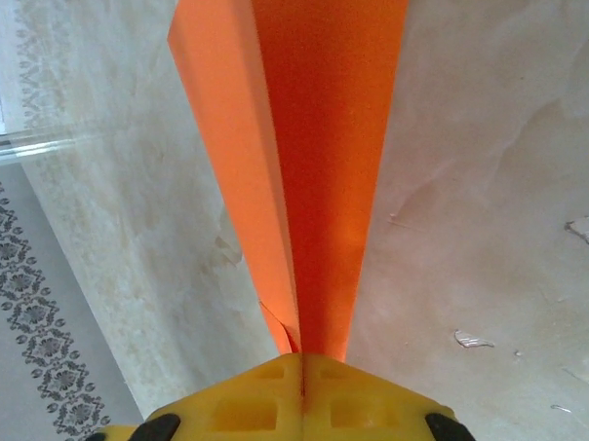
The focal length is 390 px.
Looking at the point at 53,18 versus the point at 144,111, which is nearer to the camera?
the point at 144,111

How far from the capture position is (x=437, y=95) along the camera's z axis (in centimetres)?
10.4

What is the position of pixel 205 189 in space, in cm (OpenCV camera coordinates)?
(-5.0, -1.7, 21.5)

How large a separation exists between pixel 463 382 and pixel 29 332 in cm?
70.4

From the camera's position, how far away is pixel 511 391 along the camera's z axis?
0.377 ft

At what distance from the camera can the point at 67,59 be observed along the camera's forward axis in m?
0.315

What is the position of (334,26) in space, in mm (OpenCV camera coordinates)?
(11, -52, 103)

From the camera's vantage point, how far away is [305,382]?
0.074 m

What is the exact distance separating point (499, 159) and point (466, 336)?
5.8 centimetres

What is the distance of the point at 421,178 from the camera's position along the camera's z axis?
116mm

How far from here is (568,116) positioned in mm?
84

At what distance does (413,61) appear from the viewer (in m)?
0.106

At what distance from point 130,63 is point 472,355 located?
0.238 meters

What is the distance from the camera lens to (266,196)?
0.428ft

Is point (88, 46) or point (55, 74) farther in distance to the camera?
point (55, 74)

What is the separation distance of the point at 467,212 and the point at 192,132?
149 mm

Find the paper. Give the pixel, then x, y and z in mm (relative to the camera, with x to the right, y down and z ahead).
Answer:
(324, 157), at (9, -19, 119)

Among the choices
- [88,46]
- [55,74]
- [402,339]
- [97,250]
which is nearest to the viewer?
[402,339]
